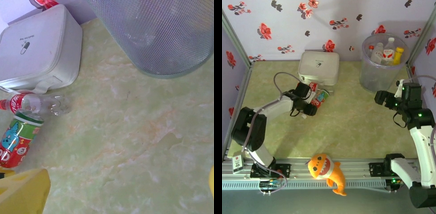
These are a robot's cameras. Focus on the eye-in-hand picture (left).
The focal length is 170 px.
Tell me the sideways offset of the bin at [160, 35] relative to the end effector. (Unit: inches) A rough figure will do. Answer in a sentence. Compared with the fingertips, the bin at [160, 35] sits off to the side by 2 in to the right.
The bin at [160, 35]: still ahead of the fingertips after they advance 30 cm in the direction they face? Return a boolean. False
